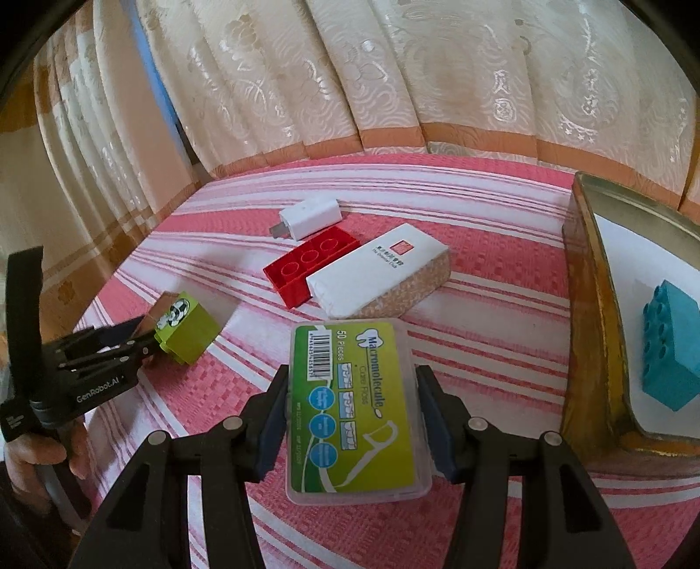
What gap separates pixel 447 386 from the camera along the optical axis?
0.394 ft

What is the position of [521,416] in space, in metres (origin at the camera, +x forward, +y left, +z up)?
(0.099, -0.078, -0.054)

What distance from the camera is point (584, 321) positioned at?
0.096 meters

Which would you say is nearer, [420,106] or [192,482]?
[192,482]

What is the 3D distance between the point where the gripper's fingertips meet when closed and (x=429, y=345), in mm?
42

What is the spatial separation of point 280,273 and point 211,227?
0.210m

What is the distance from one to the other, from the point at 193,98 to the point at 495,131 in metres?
0.512

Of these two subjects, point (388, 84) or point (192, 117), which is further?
point (192, 117)

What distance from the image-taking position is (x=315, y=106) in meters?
0.304

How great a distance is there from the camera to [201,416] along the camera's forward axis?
136 millimetres

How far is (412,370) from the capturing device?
0.103 m

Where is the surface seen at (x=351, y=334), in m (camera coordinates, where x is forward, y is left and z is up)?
(0.112, 0.001, -0.014)

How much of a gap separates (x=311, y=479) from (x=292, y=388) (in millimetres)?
36

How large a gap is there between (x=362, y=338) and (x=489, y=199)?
0.636 feet

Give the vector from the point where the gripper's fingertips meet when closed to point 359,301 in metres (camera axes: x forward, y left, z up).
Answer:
(0.006, -0.002, 0.036)

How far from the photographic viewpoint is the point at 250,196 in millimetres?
349

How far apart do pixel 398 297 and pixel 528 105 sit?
292 mm

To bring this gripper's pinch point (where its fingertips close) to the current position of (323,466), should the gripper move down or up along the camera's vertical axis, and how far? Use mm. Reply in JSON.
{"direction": "down", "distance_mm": 20}

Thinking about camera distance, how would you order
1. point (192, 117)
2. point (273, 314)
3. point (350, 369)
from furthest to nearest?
point (192, 117) → point (273, 314) → point (350, 369)

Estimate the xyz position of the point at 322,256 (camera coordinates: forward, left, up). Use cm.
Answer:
(18.1, 2.1, 3.1)

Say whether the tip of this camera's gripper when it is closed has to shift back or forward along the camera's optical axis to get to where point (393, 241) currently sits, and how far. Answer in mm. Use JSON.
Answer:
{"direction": "forward", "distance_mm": 31}

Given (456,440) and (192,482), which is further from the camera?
(192,482)

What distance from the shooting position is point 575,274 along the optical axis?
0.404 feet

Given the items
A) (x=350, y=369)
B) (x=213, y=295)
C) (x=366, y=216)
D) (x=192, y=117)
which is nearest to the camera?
(x=350, y=369)

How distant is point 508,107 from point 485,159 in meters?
0.078

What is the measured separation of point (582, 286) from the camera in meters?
0.107

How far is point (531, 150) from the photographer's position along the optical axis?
0.788 feet
